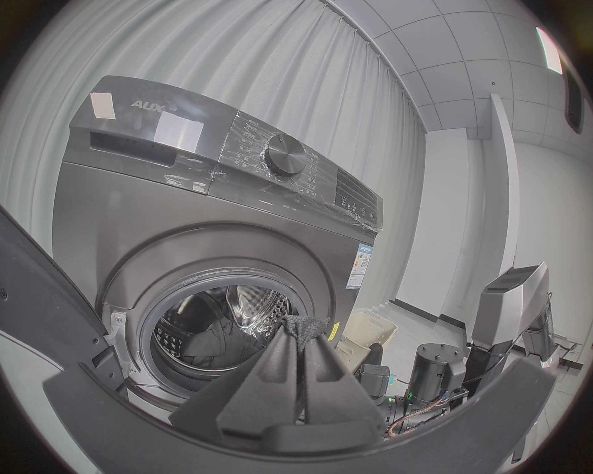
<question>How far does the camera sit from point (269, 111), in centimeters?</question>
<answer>69</answer>
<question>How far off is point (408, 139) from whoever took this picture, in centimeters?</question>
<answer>159</answer>
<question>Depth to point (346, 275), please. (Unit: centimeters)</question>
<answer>35</answer>
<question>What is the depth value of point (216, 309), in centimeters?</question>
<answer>49</answer>
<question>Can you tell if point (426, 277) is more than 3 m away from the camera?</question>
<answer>no</answer>
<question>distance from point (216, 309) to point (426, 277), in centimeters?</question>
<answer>244</answer>
